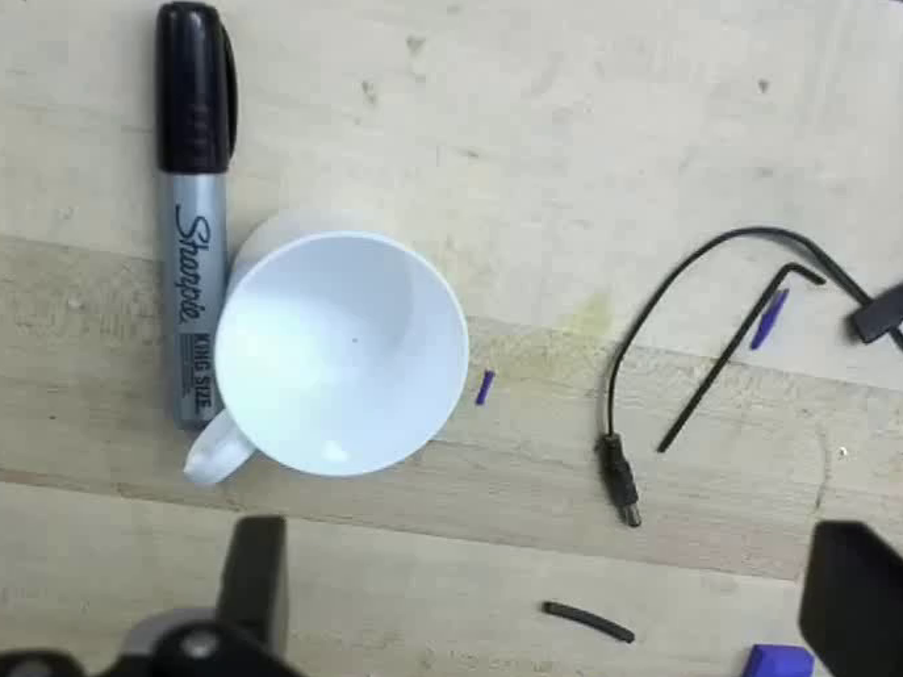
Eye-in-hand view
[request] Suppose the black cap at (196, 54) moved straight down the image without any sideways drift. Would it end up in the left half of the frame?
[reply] yes
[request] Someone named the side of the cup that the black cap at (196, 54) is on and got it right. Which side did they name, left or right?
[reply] left
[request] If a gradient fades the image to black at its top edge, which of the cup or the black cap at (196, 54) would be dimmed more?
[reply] the black cap
